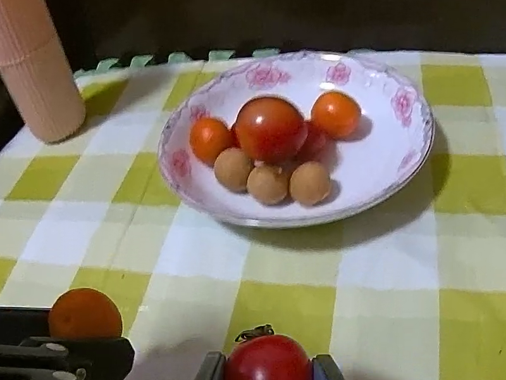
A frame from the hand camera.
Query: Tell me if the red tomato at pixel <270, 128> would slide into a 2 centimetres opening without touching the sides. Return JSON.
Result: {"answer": false}
